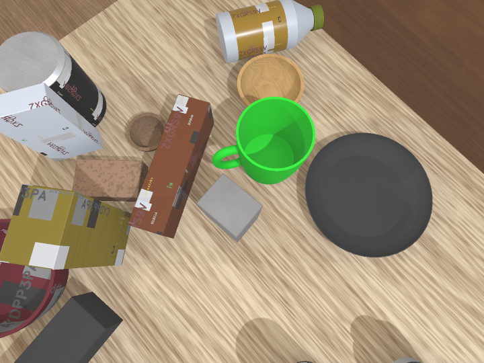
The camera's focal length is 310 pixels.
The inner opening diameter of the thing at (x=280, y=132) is 0.077 metres.
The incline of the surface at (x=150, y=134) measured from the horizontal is 0°.
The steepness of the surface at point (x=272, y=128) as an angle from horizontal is 83°.
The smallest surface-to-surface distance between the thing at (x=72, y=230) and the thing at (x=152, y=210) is 0.016 metres.
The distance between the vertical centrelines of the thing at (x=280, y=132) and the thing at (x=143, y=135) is 0.157 metres.
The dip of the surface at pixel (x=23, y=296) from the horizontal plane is 0°.
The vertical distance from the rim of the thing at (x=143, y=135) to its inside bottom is 0.018 metres.
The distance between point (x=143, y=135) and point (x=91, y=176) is 0.083 metres.
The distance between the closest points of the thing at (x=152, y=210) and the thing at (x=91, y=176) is 0.010 metres.
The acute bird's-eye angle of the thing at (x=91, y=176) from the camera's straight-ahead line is 89°.
